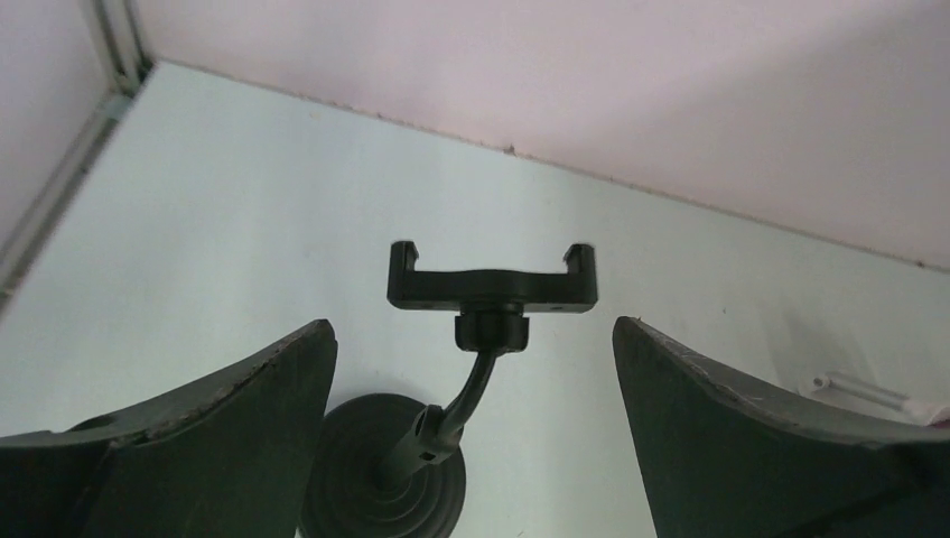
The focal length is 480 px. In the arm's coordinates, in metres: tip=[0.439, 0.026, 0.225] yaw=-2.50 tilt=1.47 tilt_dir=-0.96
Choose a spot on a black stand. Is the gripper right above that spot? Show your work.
Black stand: pixel (387, 476)
Going straight down, the gripper lands at: (378, 461)
Offset right in the picture ≈ 0.004 m
Offset up in the picture ≈ -0.013 m
Picture right, in the arm's axes = (cos(yaw), sin(yaw)) = (cos(-2.50), sin(-2.50)) = (-0.801, -0.598)
Picture up, in the arm's axes = (-sin(yaw), cos(yaw)) = (0.598, -0.801)
Move = offset right × picture right + offset up × picture up = 0.004 × (-0.801, -0.598) + (-0.013) × (0.598, -0.801) = (-0.011, 0.008) m
Target = tip + move = (0.439, 0.026) + (-0.011, 0.008) = (0.428, 0.034) m
Length of the move = √((-0.011)² + 0.008²) = 0.014 m
Lined up (within 0.02 m)? 0.014 < 0.02, so yes
